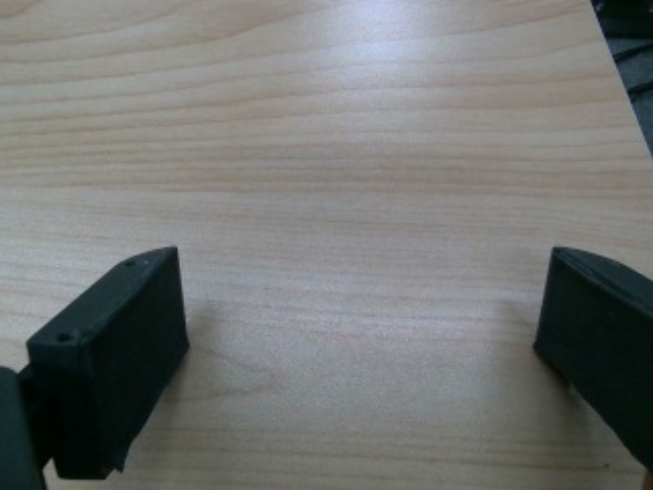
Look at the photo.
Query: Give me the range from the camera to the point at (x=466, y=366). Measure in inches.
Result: 3.9 inches
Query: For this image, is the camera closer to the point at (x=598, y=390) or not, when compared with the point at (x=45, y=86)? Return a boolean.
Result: true
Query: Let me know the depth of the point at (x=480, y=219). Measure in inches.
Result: 4.6 inches
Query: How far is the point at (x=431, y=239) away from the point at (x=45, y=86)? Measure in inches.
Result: 5.1 inches
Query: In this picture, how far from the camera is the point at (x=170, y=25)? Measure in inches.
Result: 6.1 inches
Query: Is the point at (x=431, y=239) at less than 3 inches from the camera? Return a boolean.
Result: false
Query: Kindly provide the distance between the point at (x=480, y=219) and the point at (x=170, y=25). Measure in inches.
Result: 4.9 inches
